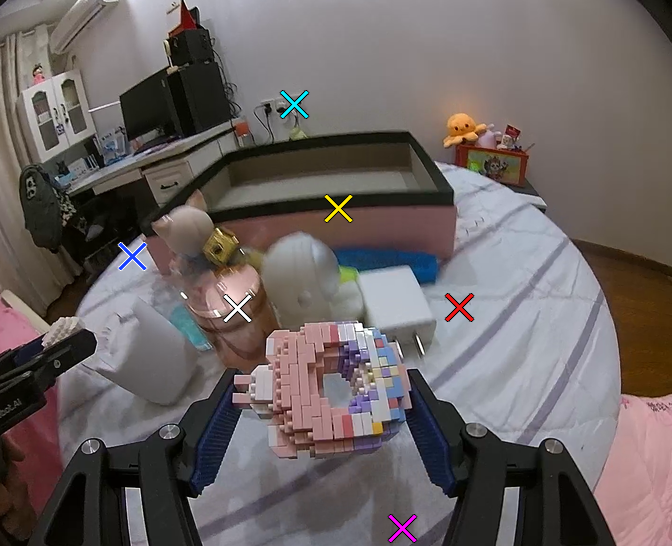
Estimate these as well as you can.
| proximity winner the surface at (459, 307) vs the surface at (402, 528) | The surface at (402, 528) |
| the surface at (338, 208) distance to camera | 21 cm |
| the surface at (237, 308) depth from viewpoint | 14 cm |
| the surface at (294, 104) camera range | 130 cm |
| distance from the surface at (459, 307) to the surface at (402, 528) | 14 cm |
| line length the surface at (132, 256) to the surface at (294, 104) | 130 cm |
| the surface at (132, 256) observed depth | 30 cm |
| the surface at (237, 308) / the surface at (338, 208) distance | 11 cm |
